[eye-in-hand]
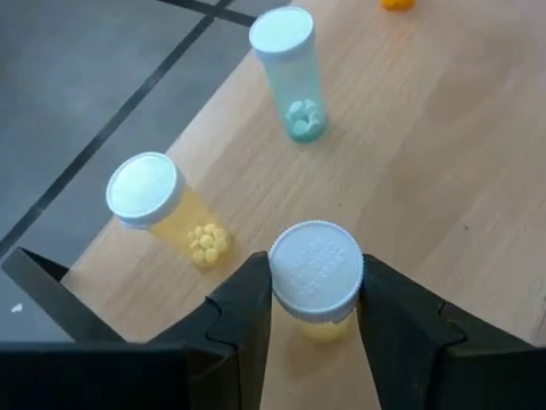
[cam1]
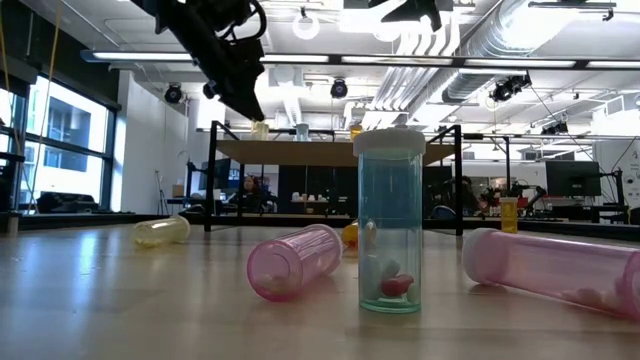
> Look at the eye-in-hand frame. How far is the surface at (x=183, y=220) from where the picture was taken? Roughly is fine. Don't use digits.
one hundred forty millimetres
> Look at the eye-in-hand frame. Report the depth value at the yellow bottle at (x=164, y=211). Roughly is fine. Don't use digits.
one hundred twenty-seven millimetres
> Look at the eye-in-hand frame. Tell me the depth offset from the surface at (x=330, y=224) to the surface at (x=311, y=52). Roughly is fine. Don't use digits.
fifty-one millimetres
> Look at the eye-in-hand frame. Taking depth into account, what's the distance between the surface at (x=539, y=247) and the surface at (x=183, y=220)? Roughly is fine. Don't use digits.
one hundred forty-one millimetres
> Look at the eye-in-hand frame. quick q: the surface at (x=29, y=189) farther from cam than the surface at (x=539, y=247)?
yes
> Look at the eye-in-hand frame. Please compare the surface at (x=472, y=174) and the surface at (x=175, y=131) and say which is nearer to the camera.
the surface at (x=472, y=174)
